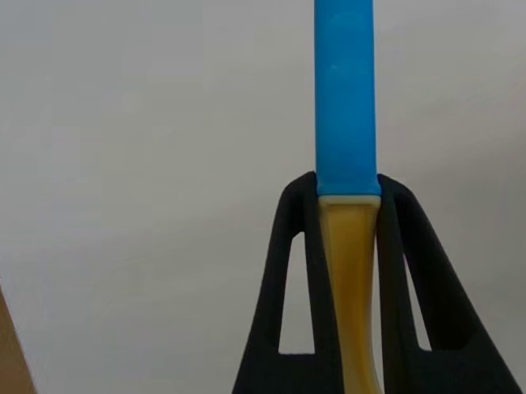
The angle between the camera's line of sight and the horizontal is 70 deg.
